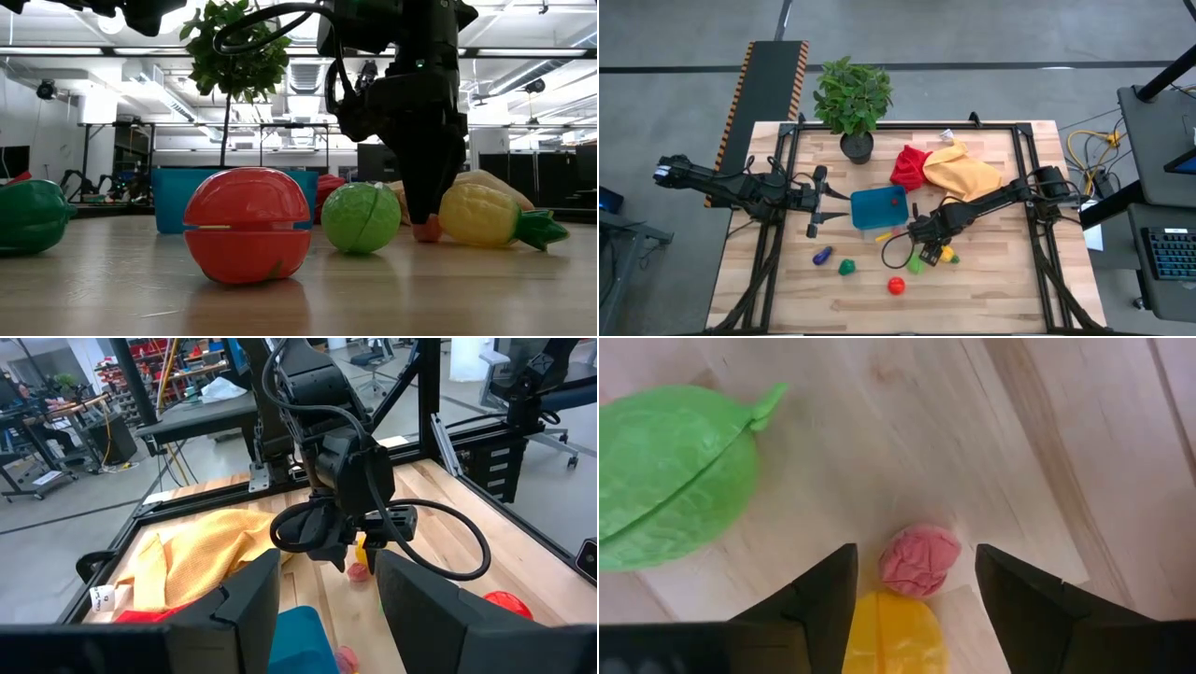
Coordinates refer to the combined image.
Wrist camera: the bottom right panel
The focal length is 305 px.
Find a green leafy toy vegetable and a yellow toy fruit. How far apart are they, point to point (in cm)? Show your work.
Green leafy toy vegetable: at (670, 473), depth ≈ 8.0 cm
Yellow toy fruit: at (893, 636), depth ≈ 10.2 cm
Difference across the image ≈ 7.8 cm
Depth difference = 10.2 - 8.0 = 2.2 cm
Total distance = √(difference across the image² + depth difference²) = √(7.8² + 2.2²) = 8.1 cm
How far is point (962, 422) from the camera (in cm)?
10.9
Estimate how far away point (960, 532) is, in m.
0.121
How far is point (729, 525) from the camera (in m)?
0.101
